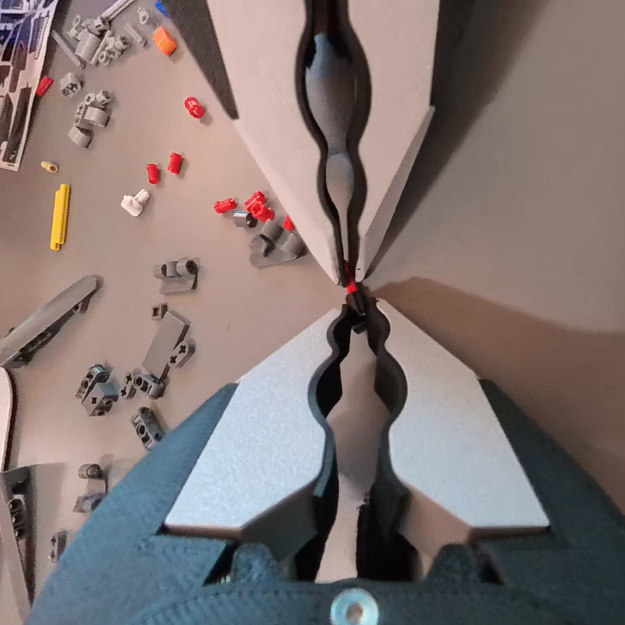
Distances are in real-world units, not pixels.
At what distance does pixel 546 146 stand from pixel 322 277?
0.316ft

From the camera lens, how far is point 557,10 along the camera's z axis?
5.47 inches

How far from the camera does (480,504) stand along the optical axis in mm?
61

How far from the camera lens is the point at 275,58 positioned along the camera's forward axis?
0.114m

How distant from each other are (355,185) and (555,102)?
7.5 centimetres

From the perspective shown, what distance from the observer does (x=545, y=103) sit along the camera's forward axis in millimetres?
134

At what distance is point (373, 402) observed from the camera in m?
0.145

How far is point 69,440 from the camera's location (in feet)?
0.778

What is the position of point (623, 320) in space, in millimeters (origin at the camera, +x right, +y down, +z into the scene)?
(97, 2, 108)

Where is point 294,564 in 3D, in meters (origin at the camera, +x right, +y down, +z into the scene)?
(-0.006, 0.101, 0.147)

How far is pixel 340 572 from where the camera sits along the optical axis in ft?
0.452

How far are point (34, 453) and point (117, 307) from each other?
0.352 feet

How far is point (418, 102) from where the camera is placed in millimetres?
118

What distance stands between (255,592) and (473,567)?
0.103 feet

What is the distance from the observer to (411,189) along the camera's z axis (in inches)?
6.11

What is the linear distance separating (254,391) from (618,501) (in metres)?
0.111

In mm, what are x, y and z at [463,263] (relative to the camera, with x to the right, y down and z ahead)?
(57, -18, 138)
